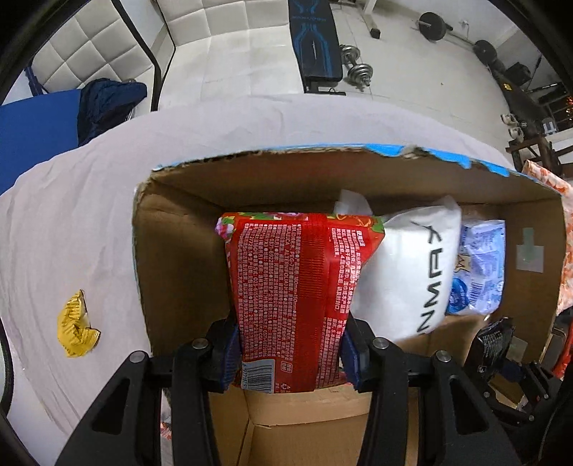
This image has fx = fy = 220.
- Measure how far point (279, 365) and the red printed pack located at (294, 286) are from each other. I need it in cm.
= 3.9
- Point (133, 293): more than 30 centimetres from the lens or not? True or false?
= false
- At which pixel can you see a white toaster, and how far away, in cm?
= not in view
- If I drew a straight line from the cardboard box located at (172, 258) to point (270, 431), how long would it be? I need it in cm.
= 21.2
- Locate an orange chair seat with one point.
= no orange chair seat in this image
- Determine the additional camera distance of point (354, 80) over point (212, 156). I need it in cm.
= 75.5
